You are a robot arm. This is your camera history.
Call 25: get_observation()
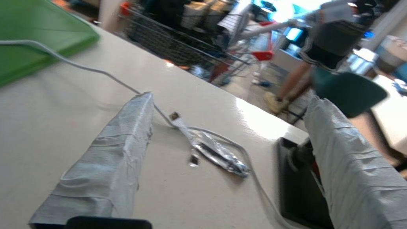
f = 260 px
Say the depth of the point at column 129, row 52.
740 millimetres.
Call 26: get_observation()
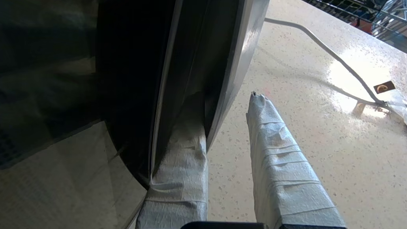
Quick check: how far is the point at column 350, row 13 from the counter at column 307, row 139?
804 millimetres.
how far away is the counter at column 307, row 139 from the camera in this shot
348 millimetres.
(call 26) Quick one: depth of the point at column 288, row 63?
443 millimetres.
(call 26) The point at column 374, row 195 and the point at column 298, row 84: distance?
191 millimetres.
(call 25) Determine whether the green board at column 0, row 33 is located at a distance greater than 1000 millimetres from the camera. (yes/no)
No.
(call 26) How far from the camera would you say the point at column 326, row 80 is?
440 millimetres.
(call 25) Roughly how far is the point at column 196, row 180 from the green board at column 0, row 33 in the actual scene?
553 millimetres.
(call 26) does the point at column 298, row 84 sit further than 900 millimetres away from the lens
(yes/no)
No.
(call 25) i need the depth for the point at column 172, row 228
442 millimetres.
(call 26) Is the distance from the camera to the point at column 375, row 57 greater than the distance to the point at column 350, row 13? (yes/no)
No.
